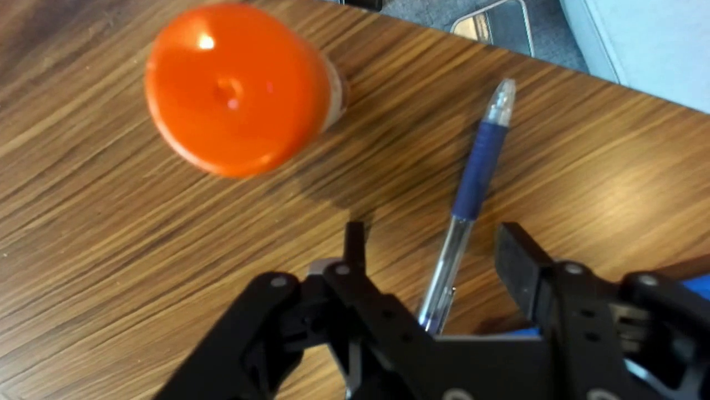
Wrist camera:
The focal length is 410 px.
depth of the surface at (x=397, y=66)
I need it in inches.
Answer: Estimated at 6.2 inches.
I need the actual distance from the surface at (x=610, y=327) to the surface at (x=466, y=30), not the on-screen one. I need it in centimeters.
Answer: My estimate is 56.3 centimeters.
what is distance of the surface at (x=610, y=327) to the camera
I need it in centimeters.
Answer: Its depth is about 9.1 centimeters.
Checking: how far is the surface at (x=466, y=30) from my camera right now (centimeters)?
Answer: Roughly 57.5 centimeters.
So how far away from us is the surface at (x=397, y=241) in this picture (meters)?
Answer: Maybe 0.177 meters.
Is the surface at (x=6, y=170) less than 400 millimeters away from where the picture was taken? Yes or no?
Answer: Yes
